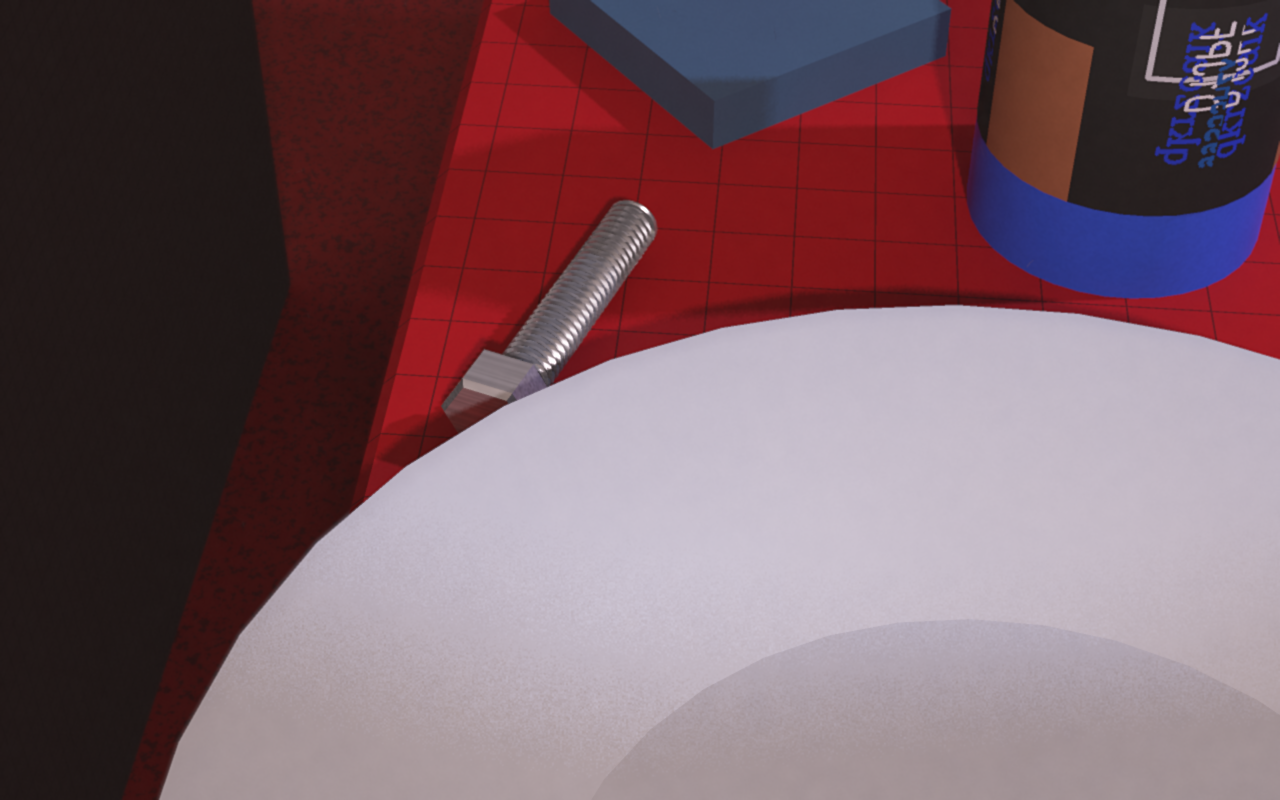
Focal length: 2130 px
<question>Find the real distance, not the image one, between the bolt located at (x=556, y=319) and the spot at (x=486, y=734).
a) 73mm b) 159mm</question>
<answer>a</answer>
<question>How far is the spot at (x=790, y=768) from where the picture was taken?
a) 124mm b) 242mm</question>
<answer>b</answer>
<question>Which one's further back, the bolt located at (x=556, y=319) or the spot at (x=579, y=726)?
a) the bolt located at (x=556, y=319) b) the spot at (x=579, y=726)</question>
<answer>a</answer>
